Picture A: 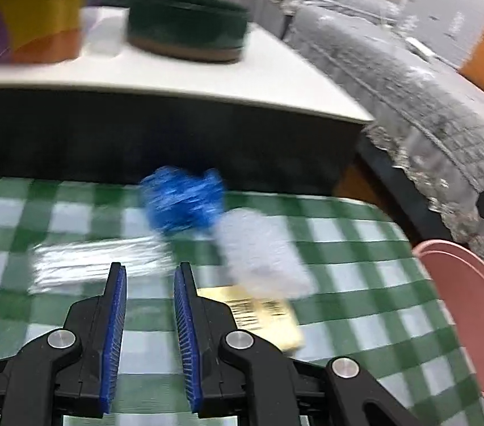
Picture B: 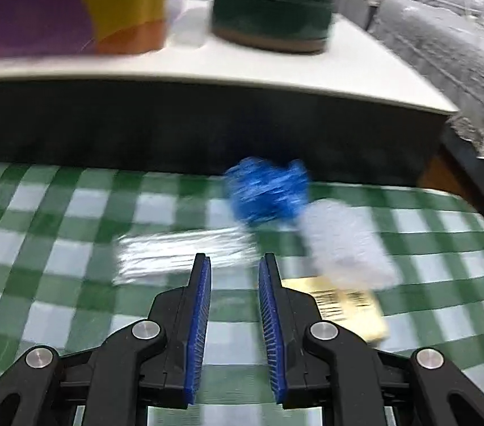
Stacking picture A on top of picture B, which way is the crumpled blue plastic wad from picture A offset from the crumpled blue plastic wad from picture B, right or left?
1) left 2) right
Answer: 1
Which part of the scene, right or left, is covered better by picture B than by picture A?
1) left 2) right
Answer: 1
